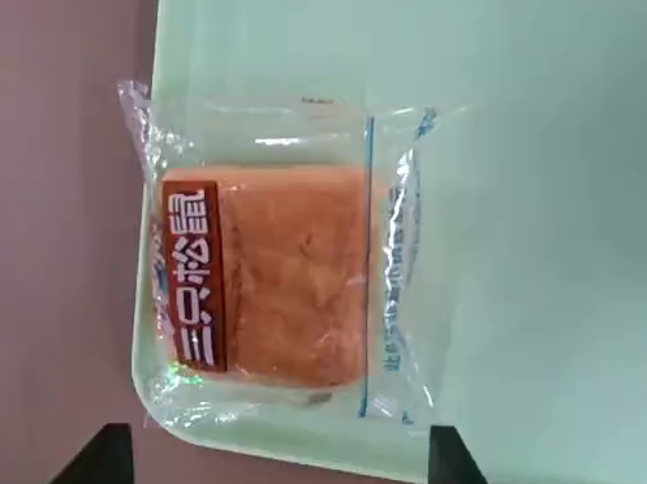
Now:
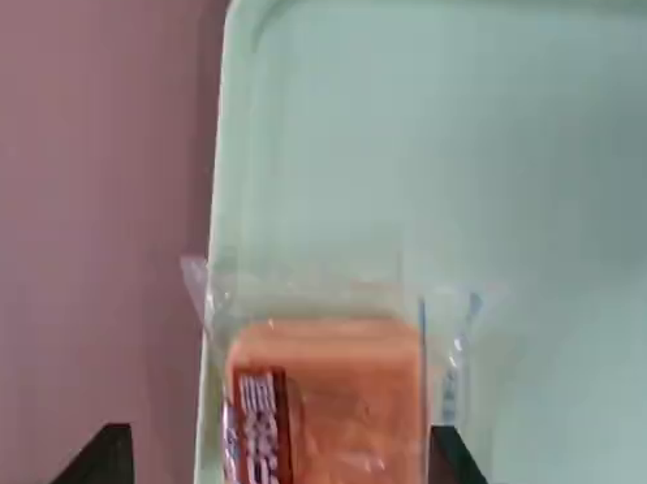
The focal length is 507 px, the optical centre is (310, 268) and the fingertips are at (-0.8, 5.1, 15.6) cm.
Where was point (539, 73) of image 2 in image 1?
out of view
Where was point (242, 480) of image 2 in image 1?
[172, 314]
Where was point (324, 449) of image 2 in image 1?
[261, 286]
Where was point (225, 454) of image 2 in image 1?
[156, 289]
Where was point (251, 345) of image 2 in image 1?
[185, 163]
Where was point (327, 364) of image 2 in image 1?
[265, 186]
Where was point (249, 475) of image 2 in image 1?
[178, 307]
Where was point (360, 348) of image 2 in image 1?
[302, 170]
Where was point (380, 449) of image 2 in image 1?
[322, 286]
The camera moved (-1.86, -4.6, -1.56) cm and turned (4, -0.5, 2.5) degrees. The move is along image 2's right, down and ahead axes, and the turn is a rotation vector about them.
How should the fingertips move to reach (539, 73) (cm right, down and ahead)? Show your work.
Same point in image 1: out of view, so can't triangulate
Estimated depth ≈ 19.5 cm
Right of the camera = (x - centre x) × depth / focal length = (539 - 310) × 19.5 / 507 = 8.8 cm
Down from the camera = (y - centre y) × depth / focal length = (73 - 268) × 19.5 / 507 = -7.5 cm
Offset = (right, down, depth) - fingertips = (8.8, -7.5, 19.5) - (-0.8, 5.1, 15.6) = (9.6, -12.6, 3.9) cm
Between the fingers? no
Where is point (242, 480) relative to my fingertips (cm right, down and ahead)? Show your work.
Same point in image 1: (172, 314)
Lens distortion: small
Without the rotation = (172, 314) rotated by (-4, 0.5, -2.5) degrees = (178, 356)
Disparity in y = 356 - 480 = -124 px
Pixels from centre = 356 - 268 = 88 px
Depth = (focal length × move down - pixels from centre × move ahead) / disparity = (507 × (-4.6) - 88 × (-1.56)) / (-124) = (-2332.2 - (-137.28)) / (-124) = -2194.92 / (-124) = 17.7 cm
Right of the camera = (x - centre x) × depth / focal length = (242 - 310) × 17.7 / 507 = -2.4 cm
Down from the camera = (y - centre y) × depth / focal length = (480 - 268) × 17.7 / 507 = 7.4 cm
Offset = (right, down, depth) - fingertips = (-2.4, 7.4, 17.7) - (-0.8, 5.1, 15.6) = (-1.6, 2.3, 2.1) cm
Between the fingers? no
